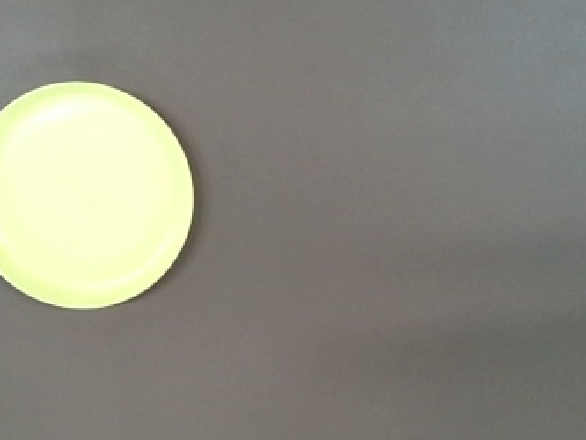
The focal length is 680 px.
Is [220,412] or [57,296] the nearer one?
[57,296]

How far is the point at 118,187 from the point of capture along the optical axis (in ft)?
1.812

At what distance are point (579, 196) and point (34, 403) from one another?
19.62 inches

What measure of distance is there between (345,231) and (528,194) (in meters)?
0.156

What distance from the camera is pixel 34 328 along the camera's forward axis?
562 millimetres

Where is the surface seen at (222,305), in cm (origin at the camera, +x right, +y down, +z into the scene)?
(-6.1, 7.3, 57.7)

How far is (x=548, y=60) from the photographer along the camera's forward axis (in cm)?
58.2

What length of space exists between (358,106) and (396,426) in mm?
278

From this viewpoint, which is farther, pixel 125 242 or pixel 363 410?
pixel 363 410

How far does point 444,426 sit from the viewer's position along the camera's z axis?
1.993ft

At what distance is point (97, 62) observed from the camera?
54.4 centimetres

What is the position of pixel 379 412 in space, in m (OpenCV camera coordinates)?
(0.074, 0.169, 0.600)

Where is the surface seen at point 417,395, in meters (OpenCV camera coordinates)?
(0.107, 0.153, 0.602)

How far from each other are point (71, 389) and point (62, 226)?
144mm

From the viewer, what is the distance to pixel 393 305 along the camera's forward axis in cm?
59.2

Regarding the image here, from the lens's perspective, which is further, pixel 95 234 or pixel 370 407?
pixel 370 407

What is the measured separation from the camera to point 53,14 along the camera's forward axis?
21.10 inches

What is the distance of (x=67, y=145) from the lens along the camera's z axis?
544mm

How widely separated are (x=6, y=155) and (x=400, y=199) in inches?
12.90

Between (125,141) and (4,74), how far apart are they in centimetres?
11.3

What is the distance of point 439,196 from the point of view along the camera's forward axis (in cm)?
58.6
